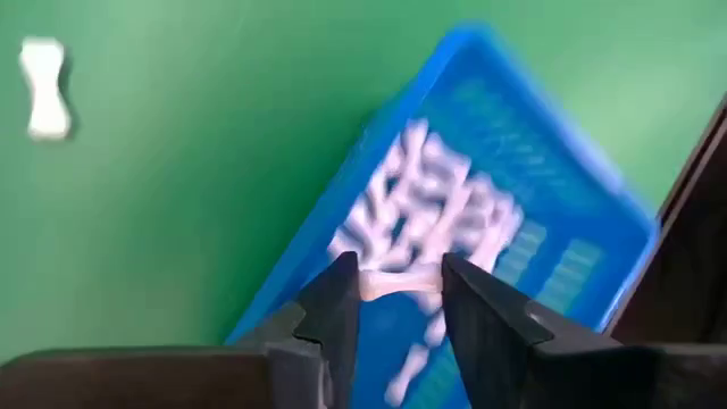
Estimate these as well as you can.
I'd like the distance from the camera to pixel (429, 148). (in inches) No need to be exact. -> ~5 in
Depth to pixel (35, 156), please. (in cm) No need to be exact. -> ~9 cm
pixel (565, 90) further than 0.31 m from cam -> No
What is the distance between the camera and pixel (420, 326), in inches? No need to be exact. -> ~6 in
